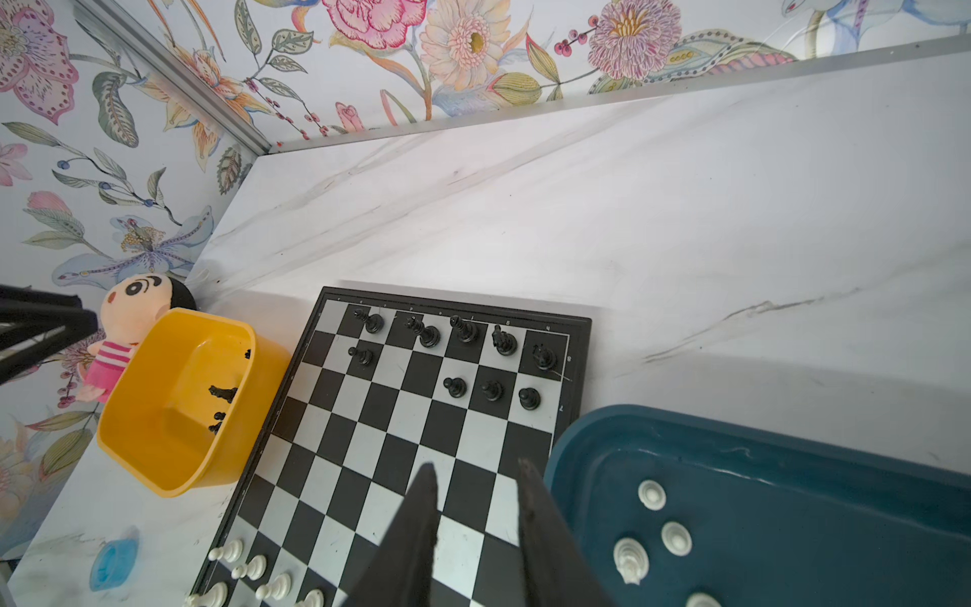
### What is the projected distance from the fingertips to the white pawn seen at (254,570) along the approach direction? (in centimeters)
9.8 centimeters.

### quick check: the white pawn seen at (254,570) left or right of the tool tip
Left.

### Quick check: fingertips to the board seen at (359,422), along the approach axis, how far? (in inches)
6.7 inches.

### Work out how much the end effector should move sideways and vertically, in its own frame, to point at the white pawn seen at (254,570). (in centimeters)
Left by 18.4 centimeters; down by 24.7 centimeters.

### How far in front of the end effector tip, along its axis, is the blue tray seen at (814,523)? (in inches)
2.0 inches.

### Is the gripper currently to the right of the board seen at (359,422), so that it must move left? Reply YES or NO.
YES.

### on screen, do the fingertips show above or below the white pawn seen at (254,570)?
Above.

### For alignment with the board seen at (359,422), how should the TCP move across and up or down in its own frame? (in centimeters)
Left by 10.3 centimeters; down by 16.1 centimeters.

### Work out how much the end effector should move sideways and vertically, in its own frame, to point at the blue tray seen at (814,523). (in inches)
Right by 7.6 inches; down by 4.3 inches.

